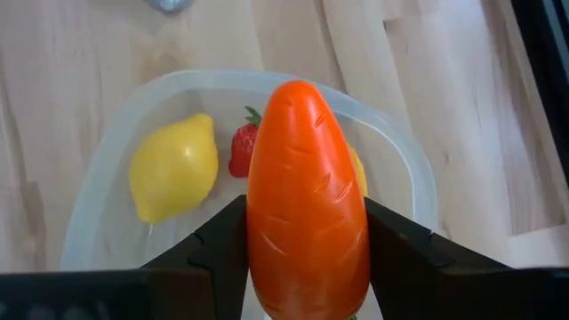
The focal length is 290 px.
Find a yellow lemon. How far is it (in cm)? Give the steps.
Pixel: (172, 172)
Opposite edges: (130, 187), (217, 152)
Size in the image = √((217 - 130)² + (187 - 152)²) = 94 px
Actual size ≈ 4.6 cm
Depth = focal length · actual size / size in the image = 290 · 4.6 / 94 = 14.2 cm
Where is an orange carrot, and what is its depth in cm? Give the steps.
Pixel: (307, 222)
Opposite edges: (247, 203), (362, 198)
Size in the image = √((362 - 247)² + (203 - 198)²) = 115 px
Actual size ≈ 3.4 cm
Depth = focal length · actual size / size in the image = 290 · 3.4 / 115 = 8.6 cm
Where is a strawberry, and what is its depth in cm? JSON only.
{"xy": [245, 134], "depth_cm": 16.1}
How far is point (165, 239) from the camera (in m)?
0.178
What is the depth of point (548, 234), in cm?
19.2
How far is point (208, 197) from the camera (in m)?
0.181
